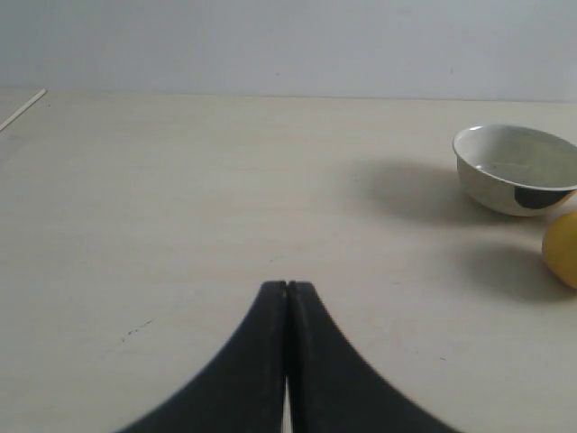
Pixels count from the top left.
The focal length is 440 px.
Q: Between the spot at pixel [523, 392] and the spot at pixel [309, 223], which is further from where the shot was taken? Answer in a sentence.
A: The farther one is the spot at pixel [309, 223].
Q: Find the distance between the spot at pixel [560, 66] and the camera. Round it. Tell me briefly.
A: 0.63 meters, roughly.
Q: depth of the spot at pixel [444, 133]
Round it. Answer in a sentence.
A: The camera is 0.57 meters from the spot at pixel [444, 133].
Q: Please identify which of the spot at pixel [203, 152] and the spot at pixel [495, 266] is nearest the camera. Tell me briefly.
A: Should be the spot at pixel [495, 266].
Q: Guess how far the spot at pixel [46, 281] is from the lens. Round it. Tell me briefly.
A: 0.35 meters, roughly.
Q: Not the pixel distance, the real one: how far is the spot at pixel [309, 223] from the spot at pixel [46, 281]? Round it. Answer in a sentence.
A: My estimate is 0.22 meters.
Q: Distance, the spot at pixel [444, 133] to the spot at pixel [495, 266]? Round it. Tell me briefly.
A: 0.24 meters or so.
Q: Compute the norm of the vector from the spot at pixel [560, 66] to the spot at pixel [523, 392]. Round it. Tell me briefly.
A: Roughly 0.52 meters in a straight line.
